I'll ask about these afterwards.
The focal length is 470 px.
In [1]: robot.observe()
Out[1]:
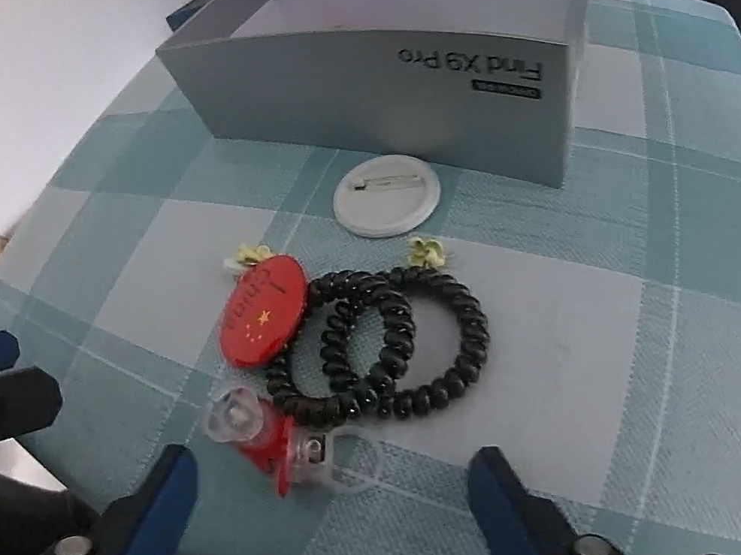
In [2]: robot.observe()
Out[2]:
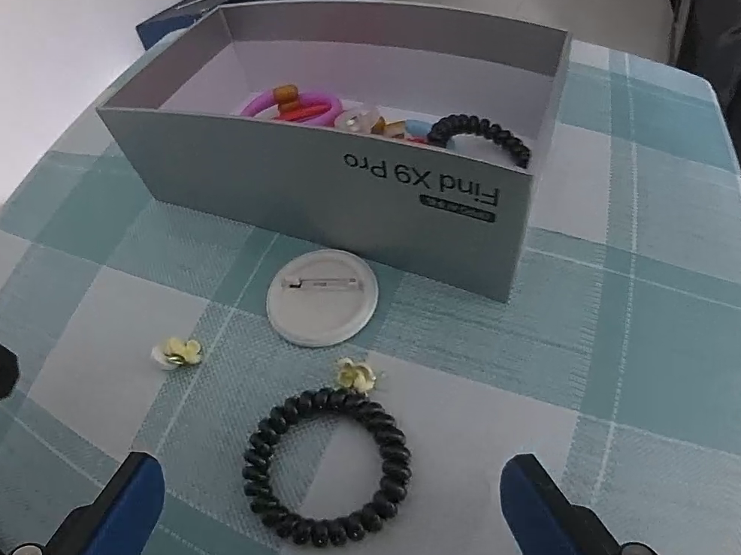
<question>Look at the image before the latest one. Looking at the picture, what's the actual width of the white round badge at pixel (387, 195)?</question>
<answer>4.2 centimeters</answer>
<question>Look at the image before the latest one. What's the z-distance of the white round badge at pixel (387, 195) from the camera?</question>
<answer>17.3 centimeters</answer>
